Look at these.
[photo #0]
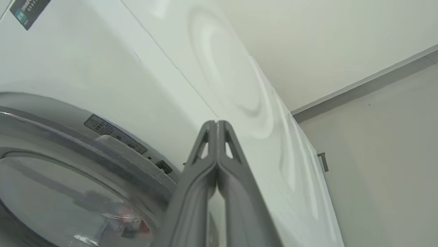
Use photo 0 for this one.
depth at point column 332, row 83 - 34.0in
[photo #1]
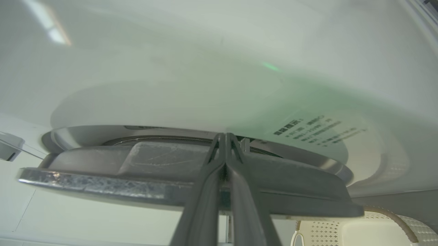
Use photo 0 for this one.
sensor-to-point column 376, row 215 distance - 22.5in
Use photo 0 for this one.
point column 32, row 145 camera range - 9.8in
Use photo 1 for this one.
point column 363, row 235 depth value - 15.7in
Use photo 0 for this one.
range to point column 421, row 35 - 29.2in
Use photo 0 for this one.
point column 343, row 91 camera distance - 34.7in
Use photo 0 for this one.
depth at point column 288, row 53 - 32.1in
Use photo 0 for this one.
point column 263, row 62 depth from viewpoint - 33.1in
